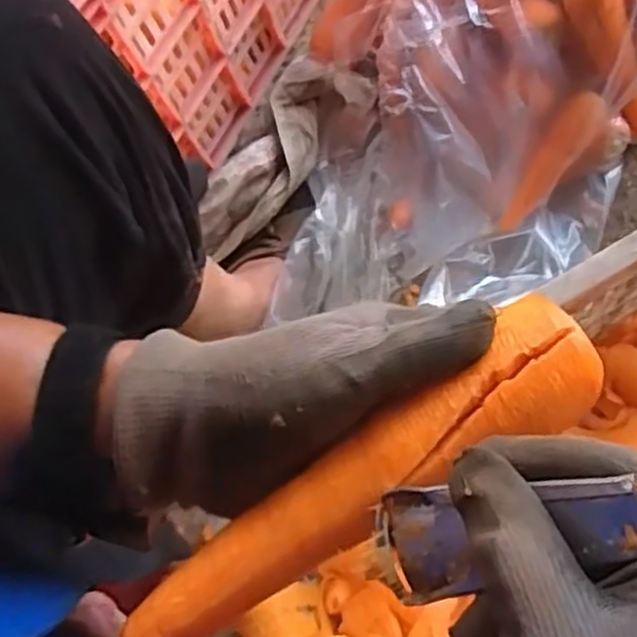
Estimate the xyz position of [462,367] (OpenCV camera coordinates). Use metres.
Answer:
(0.054, 0.017, 0.271)

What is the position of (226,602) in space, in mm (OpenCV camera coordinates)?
(-30, 99, 284)

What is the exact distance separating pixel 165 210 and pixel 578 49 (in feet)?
1.259

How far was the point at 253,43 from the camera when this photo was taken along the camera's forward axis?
77.9cm

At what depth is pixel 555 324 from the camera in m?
0.267

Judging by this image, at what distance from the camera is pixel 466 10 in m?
0.606

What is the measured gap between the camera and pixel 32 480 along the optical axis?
315mm

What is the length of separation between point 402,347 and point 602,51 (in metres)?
0.458

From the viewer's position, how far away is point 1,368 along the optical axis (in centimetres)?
29.5

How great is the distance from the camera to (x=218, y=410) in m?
0.273

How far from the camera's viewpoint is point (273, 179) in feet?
2.409

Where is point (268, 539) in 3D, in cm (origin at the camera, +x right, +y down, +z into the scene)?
(-1.5, 7.8, 28.1)

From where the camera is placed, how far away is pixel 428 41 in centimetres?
61.5

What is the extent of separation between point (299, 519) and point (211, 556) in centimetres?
3.4

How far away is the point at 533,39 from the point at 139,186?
36.6 centimetres

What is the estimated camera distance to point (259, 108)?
0.810m
